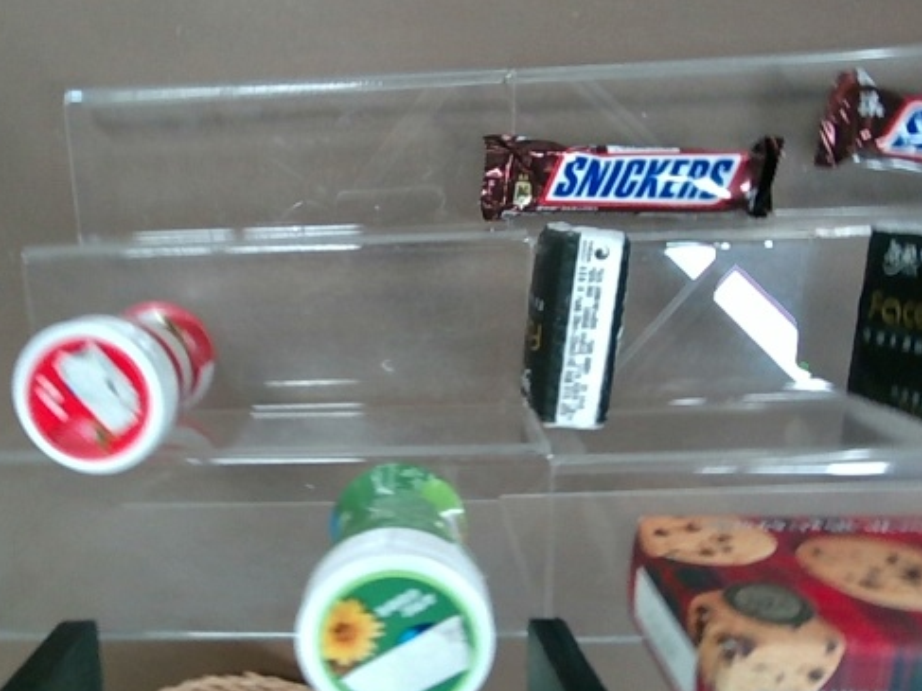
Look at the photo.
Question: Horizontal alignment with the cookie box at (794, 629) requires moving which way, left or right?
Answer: Should be right.

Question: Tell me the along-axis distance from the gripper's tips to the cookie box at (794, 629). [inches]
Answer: Approx. 1.8 in.

